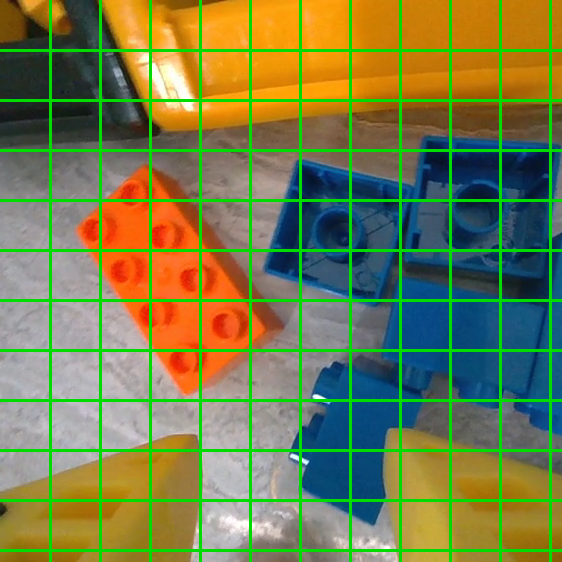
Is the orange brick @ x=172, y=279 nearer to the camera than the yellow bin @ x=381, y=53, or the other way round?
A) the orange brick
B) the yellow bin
B) the yellow bin
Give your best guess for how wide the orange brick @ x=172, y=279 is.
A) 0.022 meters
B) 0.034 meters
B) 0.034 meters
